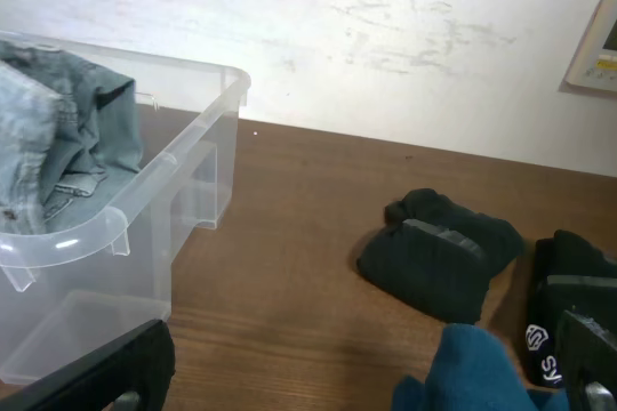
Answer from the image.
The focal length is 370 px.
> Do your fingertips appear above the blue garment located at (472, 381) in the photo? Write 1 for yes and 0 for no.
1
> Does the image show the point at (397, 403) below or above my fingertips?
below
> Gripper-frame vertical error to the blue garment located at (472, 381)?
down 6.2 centimeters
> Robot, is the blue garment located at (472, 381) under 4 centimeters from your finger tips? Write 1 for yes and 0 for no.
0
